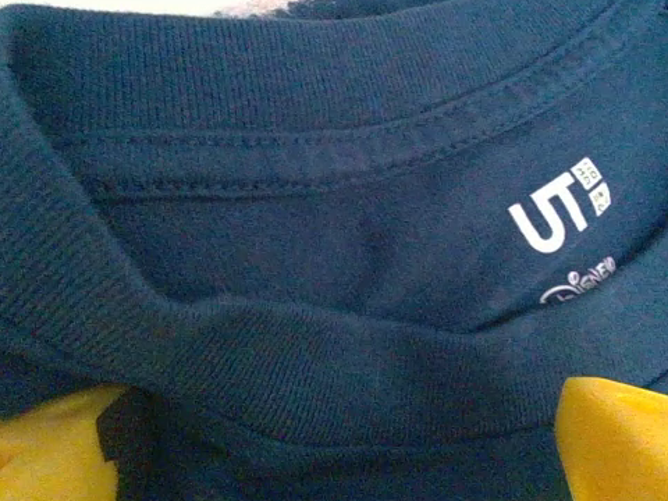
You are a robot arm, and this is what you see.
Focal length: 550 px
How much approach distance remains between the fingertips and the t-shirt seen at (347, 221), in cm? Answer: 1.7 centimetres from the fingertips.
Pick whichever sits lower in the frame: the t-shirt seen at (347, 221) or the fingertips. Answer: In the frame, the fingertips appear lower than the t-shirt seen at (347, 221).
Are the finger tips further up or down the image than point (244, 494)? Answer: In the image, the finger tips appear further up.
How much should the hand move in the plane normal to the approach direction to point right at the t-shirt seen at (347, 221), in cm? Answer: It's 0.1 centimetres left and 2.7 centimetres up.
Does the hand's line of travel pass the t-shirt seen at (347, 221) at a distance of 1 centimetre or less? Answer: no
